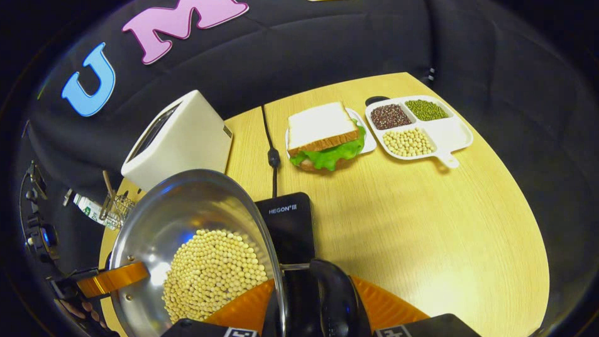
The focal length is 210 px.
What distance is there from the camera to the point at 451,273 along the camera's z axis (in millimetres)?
140

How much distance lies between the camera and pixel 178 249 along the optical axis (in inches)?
8.61

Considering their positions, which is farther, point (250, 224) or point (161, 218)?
point (161, 218)

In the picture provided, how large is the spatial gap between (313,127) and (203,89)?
1.558 ft

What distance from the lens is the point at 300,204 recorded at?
22.3 centimetres

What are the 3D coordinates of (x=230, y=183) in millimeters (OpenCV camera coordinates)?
(-58, 14, 163)

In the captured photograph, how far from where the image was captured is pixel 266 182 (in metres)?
0.328

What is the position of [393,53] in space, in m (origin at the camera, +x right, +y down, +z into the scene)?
(0.313, -0.474, 0.548)

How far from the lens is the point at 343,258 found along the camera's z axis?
0.200m

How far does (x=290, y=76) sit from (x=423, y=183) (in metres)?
0.545

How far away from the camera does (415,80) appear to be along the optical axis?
0.408 m

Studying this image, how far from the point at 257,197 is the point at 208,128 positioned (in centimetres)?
19.1

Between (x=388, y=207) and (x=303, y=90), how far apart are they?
55.3cm

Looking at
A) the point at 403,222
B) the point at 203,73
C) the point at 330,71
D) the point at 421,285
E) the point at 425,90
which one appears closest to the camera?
the point at 421,285

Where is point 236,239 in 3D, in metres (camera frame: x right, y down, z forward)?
(-0.073, 0.088, 0.206)

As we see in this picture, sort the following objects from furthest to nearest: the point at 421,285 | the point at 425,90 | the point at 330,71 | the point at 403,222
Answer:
the point at 330,71, the point at 425,90, the point at 403,222, the point at 421,285

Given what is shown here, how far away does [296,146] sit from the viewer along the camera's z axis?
28.4cm

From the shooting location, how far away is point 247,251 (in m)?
0.190

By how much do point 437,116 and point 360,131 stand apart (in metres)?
0.153

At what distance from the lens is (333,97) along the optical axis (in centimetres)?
44.6

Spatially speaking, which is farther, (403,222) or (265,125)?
(265,125)

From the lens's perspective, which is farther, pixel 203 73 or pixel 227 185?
pixel 203 73

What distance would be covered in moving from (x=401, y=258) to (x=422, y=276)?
0.112 ft
